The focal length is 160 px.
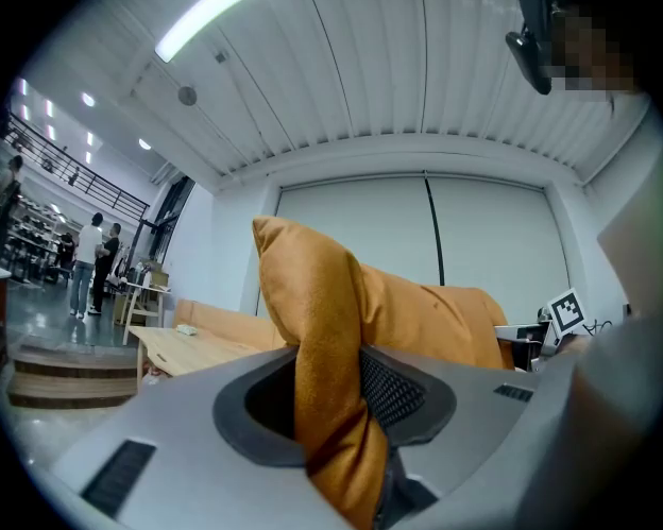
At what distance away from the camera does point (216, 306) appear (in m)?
1.46

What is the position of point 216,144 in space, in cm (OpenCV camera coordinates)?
(-149.6, -156.0, 152.4)

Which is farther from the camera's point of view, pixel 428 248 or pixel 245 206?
pixel 245 206

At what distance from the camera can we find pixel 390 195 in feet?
4.96

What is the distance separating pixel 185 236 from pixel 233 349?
2341 mm

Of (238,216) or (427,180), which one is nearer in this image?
(427,180)

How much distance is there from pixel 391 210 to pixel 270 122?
1610mm

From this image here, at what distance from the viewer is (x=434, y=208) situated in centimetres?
134.5

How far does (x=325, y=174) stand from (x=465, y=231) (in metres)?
1.59

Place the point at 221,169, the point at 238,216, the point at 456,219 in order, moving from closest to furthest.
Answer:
the point at 456,219 → the point at 238,216 → the point at 221,169

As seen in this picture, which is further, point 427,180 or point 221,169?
point 221,169

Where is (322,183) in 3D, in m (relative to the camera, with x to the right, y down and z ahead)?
(-0.109, -0.981, 1.794)

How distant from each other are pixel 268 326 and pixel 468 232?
6.352ft

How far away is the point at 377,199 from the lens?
154.1cm

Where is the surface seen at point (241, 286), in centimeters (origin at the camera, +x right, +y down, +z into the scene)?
(-86.7, 20.5, 142.8)

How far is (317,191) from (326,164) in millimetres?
336

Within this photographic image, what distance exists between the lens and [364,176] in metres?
1.64

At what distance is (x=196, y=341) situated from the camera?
37.27 inches

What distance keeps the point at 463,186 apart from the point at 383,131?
3.435 ft

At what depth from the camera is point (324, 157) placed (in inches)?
61.29

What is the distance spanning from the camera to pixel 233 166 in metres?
1.92

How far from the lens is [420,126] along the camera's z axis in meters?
1.22

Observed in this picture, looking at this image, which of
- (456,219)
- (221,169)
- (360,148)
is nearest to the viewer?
(456,219)
